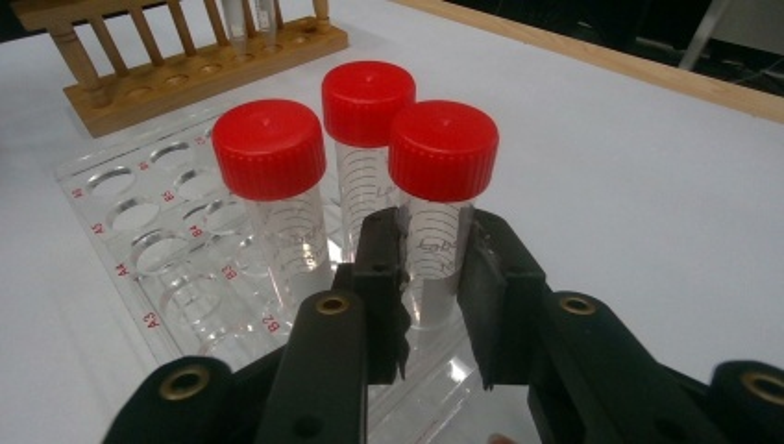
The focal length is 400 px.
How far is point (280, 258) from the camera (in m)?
0.078
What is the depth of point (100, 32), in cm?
30.4
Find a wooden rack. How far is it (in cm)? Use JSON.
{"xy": [119, 98], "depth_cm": 31.1}
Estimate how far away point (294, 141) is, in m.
0.073
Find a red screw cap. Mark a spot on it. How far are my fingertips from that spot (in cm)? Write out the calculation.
Where the fingertips would meet: at (423, 245), depth: about 11.2 cm
Red screw cap: at (444, 134), depth: about 6.2 cm
Ahead = object depth - fingertip depth = 6.2 - 11.2 = -5.0 cm
Right of the fingertips: about -0.1 cm
Down from the fingertips: about -2.0 cm
Total distance = sqrt(ahead^2 + right^2 + down^2) = sqrt((-5.0)^2 + (-0.1)^2 + (-2.0)^2) = 5.4 cm
